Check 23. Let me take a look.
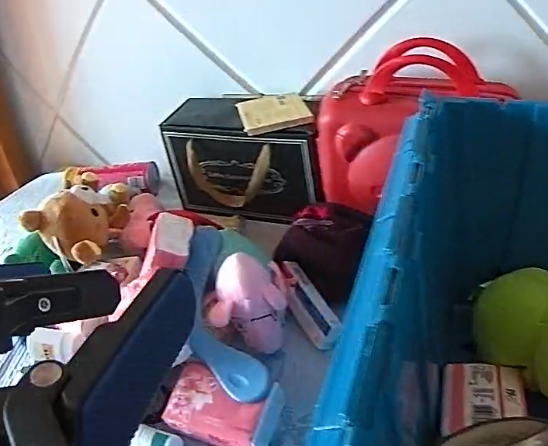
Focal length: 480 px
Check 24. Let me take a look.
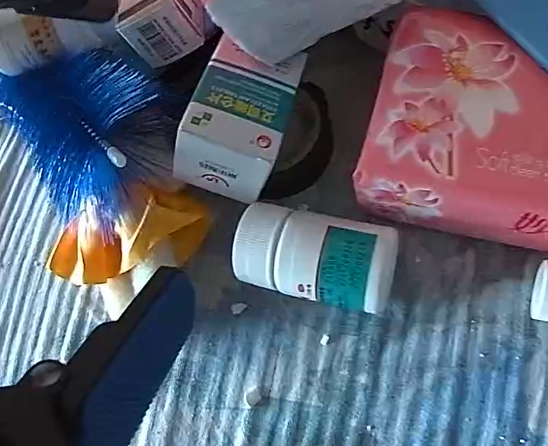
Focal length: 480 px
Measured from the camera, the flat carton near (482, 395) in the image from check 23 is 43.2 cm away.
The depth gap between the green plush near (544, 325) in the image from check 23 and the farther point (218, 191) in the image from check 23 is 41.1 cm.
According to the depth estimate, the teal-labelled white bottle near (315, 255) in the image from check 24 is 17.2 cm from the camera.
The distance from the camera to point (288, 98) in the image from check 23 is 77.0 cm.
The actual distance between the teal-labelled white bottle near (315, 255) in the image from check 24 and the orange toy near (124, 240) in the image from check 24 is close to 8.0 cm.
